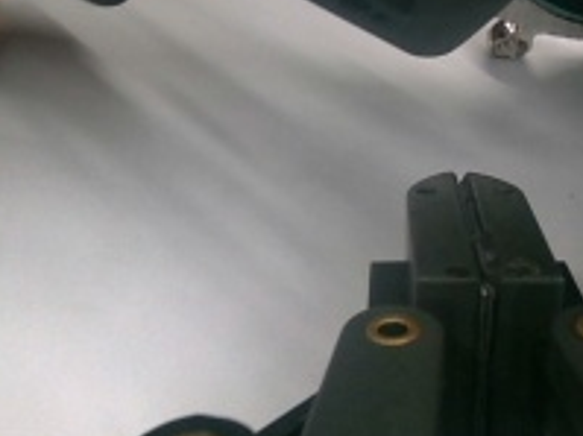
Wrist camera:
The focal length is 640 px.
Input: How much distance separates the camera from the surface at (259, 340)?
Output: Approx. 13.3 centimetres
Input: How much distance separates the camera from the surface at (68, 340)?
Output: Approx. 13.9 centimetres
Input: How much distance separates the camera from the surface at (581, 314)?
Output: Approx. 6.8 centimetres
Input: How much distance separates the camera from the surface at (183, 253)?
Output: Approx. 14.7 centimetres
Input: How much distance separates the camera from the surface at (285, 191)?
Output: Approx. 15.3 centimetres
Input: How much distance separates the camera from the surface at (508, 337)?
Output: Approx. 7.4 centimetres
